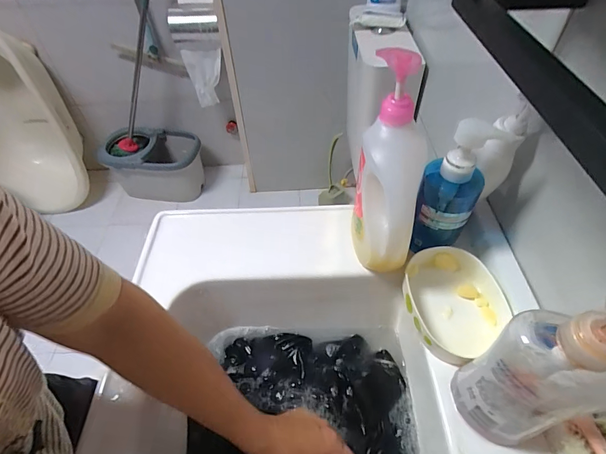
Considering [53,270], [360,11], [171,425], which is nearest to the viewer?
[53,270]

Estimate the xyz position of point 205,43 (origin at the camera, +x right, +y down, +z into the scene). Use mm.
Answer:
(-398, -753, 1448)

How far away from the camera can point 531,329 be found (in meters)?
0.27

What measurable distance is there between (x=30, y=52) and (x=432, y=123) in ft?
5.48

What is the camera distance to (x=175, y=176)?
171.5 centimetres

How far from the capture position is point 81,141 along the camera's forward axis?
5.857 ft

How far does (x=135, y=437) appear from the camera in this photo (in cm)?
38.9

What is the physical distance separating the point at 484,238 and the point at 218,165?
1.75 meters

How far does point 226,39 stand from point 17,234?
1428mm

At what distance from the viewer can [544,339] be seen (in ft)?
0.88

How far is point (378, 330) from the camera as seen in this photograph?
52.8cm

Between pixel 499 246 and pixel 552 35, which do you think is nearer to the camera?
pixel 552 35

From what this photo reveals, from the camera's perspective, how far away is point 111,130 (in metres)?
1.75

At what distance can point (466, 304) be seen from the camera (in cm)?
44.3

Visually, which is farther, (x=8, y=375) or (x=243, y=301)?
(x=243, y=301)

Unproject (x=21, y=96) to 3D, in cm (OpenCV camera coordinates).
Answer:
(-115.1, -53.6, 144.7)

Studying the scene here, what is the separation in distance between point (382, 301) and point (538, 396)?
9.12 inches

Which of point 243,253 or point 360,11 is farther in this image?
point 360,11

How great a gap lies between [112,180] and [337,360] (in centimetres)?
181.9

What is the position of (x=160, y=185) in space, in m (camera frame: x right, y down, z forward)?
(-0.721, -0.210, 1.787)

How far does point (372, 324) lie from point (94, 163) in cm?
186.0

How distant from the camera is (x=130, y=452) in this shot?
383 mm

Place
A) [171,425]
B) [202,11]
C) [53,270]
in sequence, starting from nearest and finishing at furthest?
[53,270] < [171,425] < [202,11]
